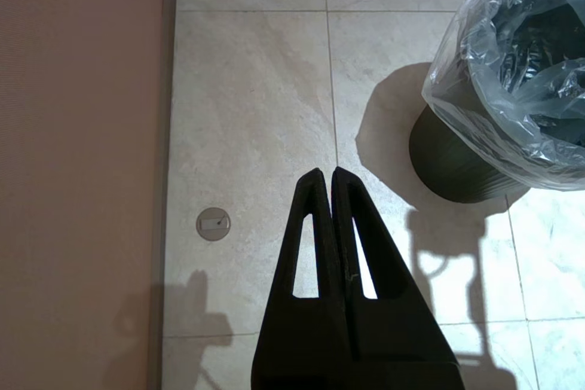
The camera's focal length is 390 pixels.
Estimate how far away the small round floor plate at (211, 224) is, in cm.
65.4
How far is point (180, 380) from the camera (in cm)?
61.1
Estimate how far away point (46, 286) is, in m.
0.34
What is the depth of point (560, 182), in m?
0.42
